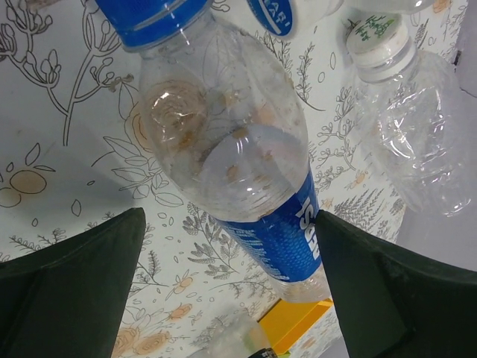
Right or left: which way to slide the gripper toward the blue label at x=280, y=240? Looks like right.
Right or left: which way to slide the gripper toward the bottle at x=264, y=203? Looks like right.
